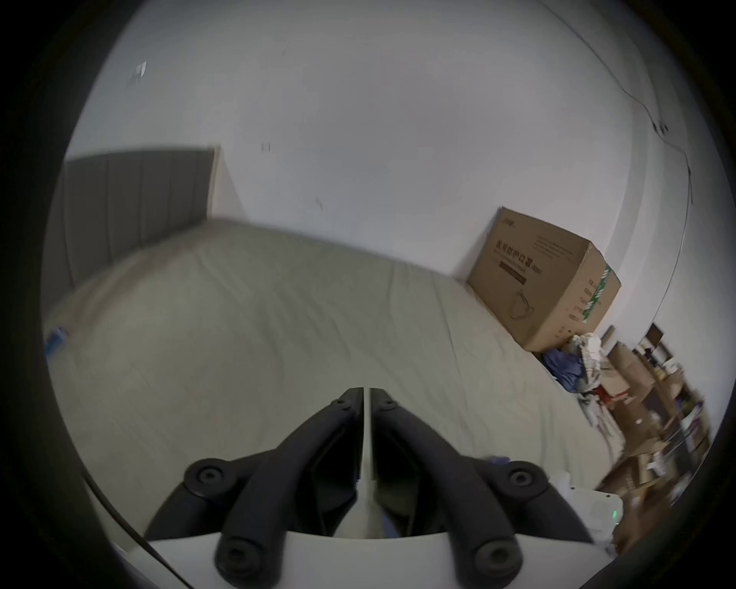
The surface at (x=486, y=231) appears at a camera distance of 108.7 cm.
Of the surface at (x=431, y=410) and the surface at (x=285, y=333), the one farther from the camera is the surface at (x=285, y=333).
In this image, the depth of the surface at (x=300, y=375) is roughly 34.3 cm.
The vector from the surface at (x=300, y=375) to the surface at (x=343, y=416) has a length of 29.6 cm.
